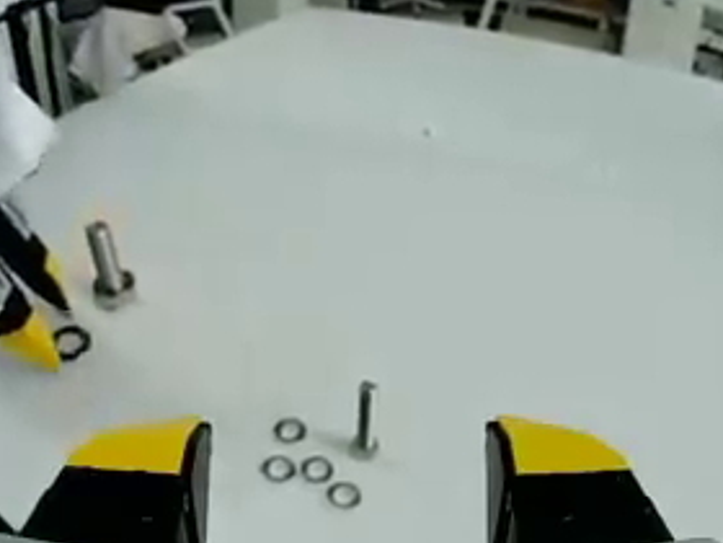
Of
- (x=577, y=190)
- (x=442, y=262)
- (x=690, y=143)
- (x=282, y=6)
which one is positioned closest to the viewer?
(x=442, y=262)

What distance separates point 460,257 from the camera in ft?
1.519

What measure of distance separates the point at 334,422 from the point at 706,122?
78.6 cm

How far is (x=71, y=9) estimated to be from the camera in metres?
2.082

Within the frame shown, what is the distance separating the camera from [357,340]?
1.259ft

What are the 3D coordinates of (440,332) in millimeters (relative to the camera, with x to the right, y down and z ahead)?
(57, 45, 393)

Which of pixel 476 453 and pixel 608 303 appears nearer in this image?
pixel 476 453

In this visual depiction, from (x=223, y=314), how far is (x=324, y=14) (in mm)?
1015

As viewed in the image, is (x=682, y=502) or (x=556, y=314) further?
(x=556, y=314)

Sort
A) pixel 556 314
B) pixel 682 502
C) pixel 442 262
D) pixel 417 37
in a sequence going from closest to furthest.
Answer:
1. pixel 682 502
2. pixel 556 314
3. pixel 442 262
4. pixel 417 37

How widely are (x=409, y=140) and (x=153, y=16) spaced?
2017 mm

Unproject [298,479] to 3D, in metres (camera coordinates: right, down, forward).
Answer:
(-0.034, 0.120, 0.295)

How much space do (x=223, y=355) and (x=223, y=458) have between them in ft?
0.277

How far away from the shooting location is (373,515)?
0.279 m

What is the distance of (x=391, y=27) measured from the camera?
1097 mm

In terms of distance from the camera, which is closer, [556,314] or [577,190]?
[556,314]

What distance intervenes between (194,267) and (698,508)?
1.353 feet

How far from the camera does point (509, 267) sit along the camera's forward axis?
0.454 m

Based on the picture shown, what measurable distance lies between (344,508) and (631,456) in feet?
0.585

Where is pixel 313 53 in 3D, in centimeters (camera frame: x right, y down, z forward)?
(-8.4, -39.1, 92.6)

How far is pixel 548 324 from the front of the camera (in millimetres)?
400

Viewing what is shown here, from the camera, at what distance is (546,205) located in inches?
20.89

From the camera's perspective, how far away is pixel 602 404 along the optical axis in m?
0.338
